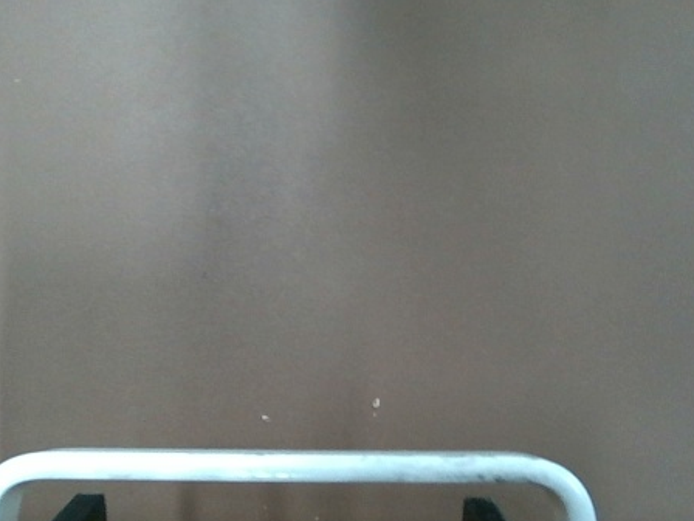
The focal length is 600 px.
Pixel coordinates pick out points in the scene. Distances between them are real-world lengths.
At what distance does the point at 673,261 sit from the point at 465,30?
0.155 metres

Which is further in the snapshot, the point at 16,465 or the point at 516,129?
the point at 516,129

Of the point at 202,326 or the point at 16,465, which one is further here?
the point at 202,326

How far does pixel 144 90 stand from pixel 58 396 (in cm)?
16.0

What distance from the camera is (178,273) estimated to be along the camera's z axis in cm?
29.7

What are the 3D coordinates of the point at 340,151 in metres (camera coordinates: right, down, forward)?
(-0.004, -0.054, 0.304)

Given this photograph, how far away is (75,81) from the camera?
305 mm

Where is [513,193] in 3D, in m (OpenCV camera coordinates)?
(0.082, -0.033, 0.304)

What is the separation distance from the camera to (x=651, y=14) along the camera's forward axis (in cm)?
31.3

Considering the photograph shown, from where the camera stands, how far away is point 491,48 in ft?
1.017

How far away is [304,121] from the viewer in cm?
30.5

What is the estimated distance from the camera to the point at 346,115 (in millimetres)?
306

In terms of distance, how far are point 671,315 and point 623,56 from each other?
0.430 feet

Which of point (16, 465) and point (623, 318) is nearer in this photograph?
point (16, 465)

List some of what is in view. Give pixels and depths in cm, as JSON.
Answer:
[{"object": "handle bar", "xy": [271, 467], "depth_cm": 16.1}]

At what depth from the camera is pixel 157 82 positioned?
30.5 cm

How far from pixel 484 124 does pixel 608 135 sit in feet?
0.203

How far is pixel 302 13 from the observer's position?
0.310m
